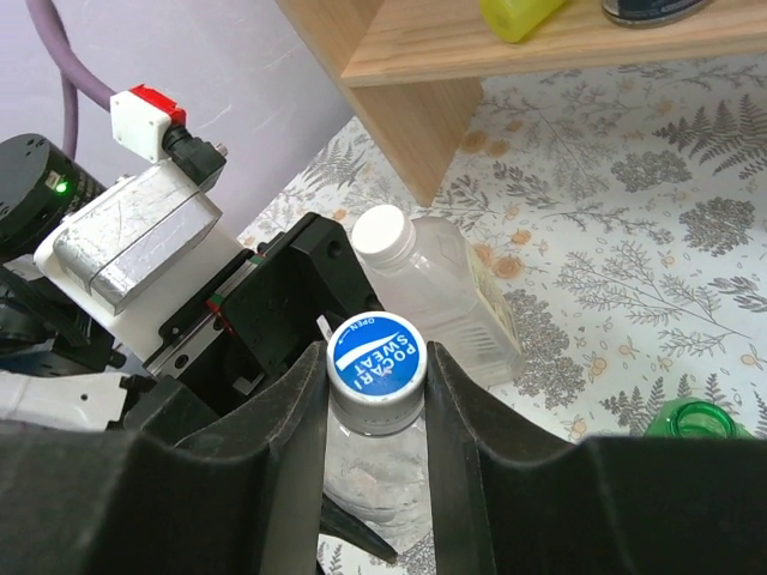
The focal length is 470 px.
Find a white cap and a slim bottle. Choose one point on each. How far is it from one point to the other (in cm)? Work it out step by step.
White cap: at (376, 352), depth ≈ 12.6 cm
Slim bottle: at (427, 276), depth ≈ 31.4 cm
Gap in the image plane ≈ 4.1 cm
Depth gap = 31.4 - 12.6 = 18.8 cm
Total distance = √(gap in the image plane² + depth gap²) = √(4.1² + 18.8²) = 19.2 cm
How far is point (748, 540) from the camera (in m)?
0.03
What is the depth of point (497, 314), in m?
0.38
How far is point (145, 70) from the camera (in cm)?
61.4
